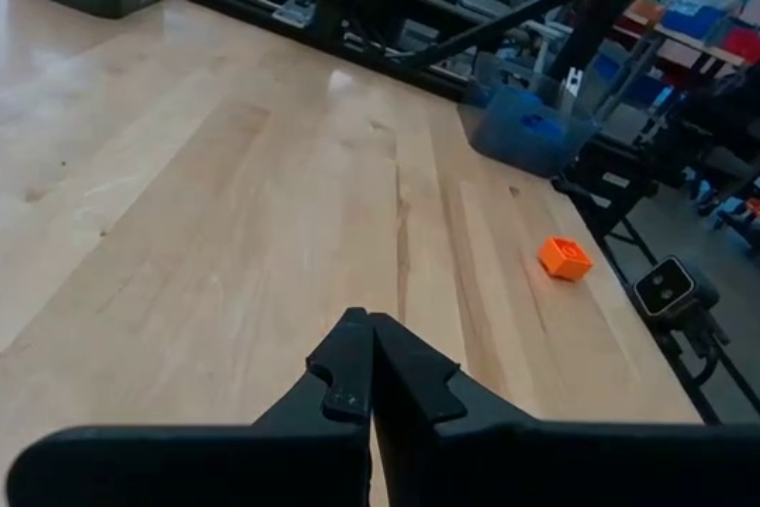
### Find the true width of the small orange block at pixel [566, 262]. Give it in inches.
1.7 inches.

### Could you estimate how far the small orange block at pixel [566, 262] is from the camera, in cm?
40.0 centimetres.

